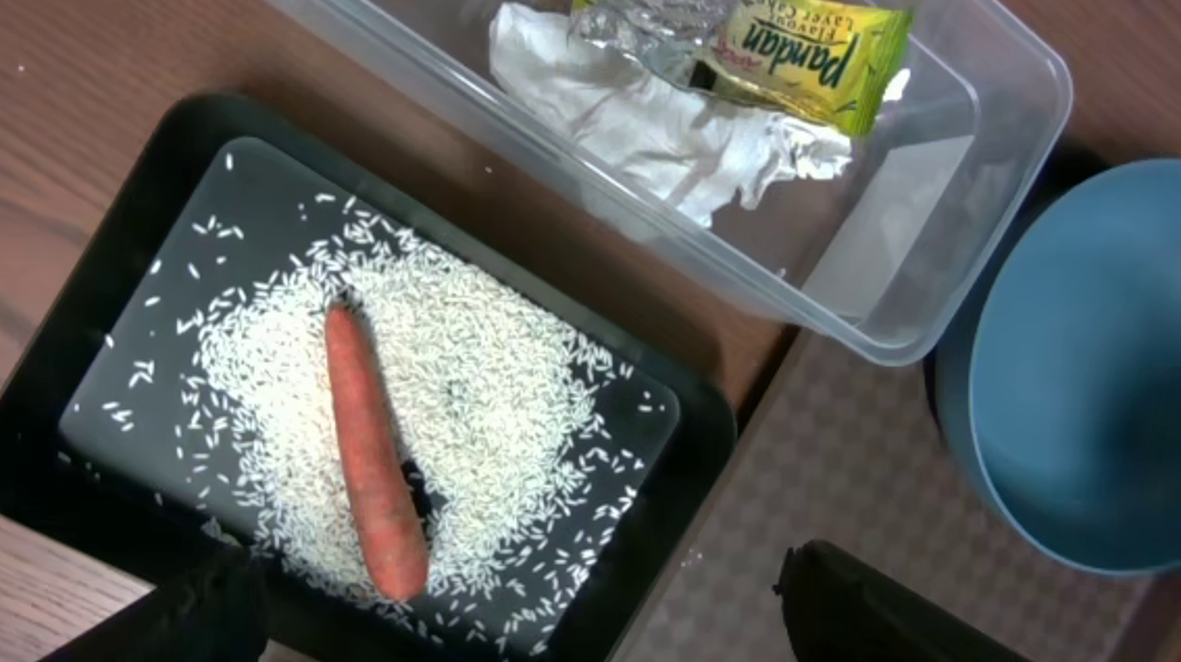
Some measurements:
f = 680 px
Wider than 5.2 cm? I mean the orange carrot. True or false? False
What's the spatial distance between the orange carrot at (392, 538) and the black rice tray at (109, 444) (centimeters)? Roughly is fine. About 13 cm apart.
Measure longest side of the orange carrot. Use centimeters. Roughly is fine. Estimated 13 cm.
